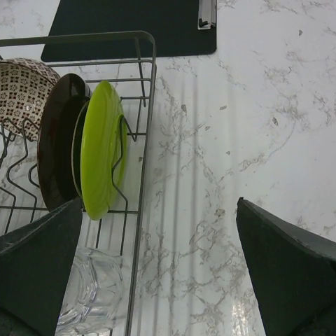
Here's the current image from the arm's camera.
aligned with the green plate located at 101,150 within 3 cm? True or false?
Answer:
False.
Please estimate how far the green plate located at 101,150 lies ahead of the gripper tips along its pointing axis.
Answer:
9.3 cm.
